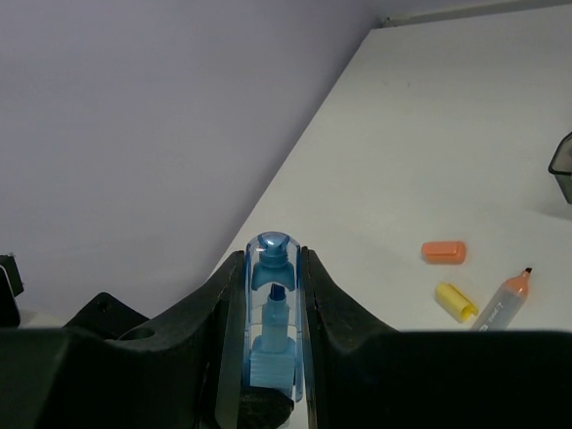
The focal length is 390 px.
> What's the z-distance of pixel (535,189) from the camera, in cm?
roughly 40.4 centimeters
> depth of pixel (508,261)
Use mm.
roughly 387 millimeters
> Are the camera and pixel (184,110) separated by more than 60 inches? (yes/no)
no
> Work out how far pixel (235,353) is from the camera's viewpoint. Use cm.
roughly 10.9 centimeters
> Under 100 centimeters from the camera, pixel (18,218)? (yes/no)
yes
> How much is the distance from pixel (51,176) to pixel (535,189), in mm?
roughly 618 millimeters
